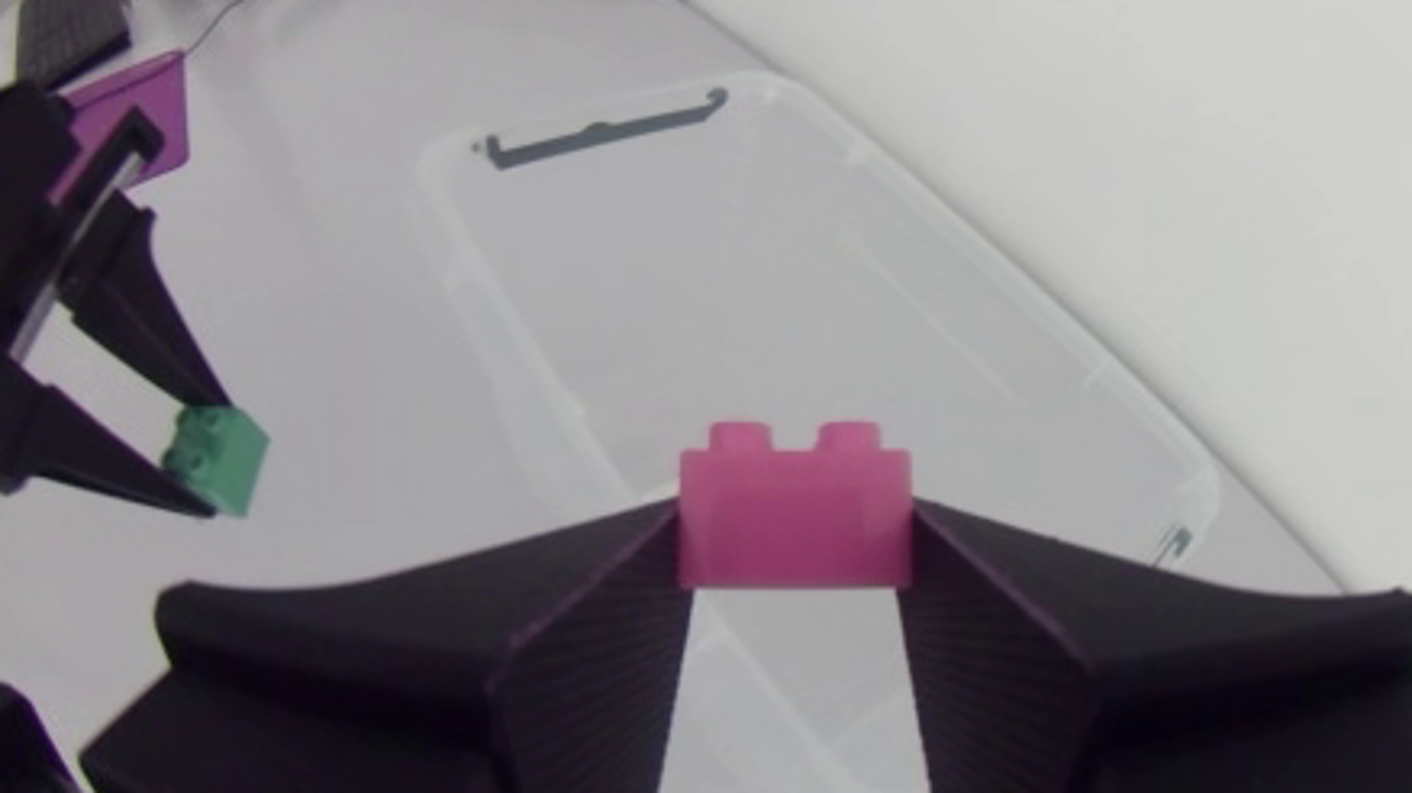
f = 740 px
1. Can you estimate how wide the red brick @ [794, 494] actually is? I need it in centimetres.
approx. 2.0 cm
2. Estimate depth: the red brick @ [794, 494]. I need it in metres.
approx. 0.099 m
